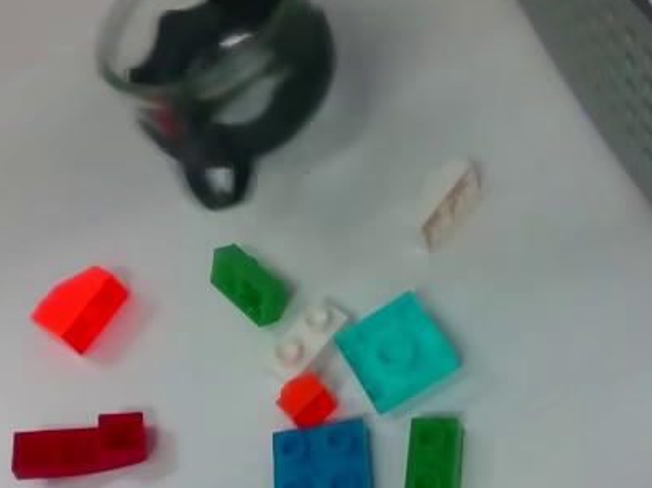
Question: If the small green plastic block at (x=436, y=439) and the white block at (x=319, y=324) exchange spots in this image, where does the small green plastic block at (x=436, y=439) sit relative to the white block at (x=319, y=324), left or right?
Answer: Left

Question: In the camera view, does sliding the white block at (x=319, y=324) toward the small green plastic block at (x=436, y=439) mean moving it left or right?
Answer: Right

